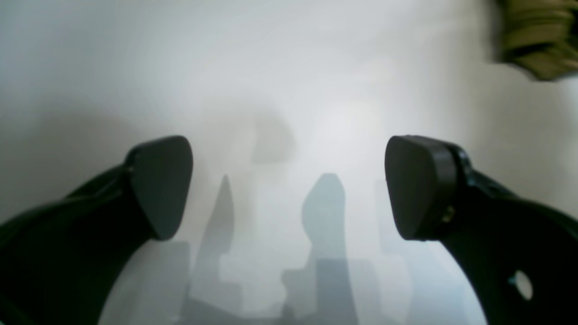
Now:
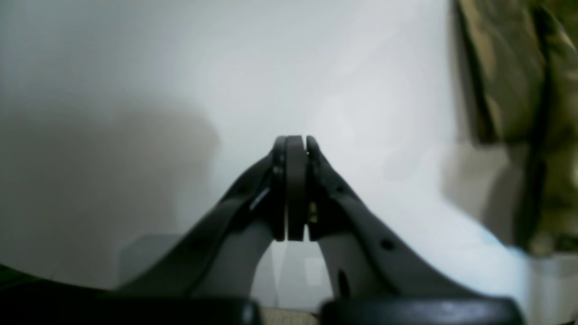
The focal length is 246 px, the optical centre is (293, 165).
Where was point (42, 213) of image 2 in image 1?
out of view
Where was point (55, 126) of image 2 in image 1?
out of view
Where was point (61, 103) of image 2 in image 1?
out of view
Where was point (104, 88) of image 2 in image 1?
[22, 153]
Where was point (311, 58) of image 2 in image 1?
[253, 111]
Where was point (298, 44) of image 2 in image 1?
[238, 96]
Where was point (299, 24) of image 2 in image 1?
[239, 75]
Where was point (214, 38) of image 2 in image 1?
[146, 92]
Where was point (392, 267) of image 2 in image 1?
on the gripper
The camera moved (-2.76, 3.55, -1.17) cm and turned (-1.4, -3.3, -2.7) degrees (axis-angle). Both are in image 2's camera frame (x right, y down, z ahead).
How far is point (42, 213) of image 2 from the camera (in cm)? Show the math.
Same point in image 1: out of view, so can't triangulate
Estimated depth ≈ 16.3 cm
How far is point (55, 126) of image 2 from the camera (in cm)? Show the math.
Same point in image 1: out of view, so can't triangulate
Estimated depth ≈ 16.9 cm
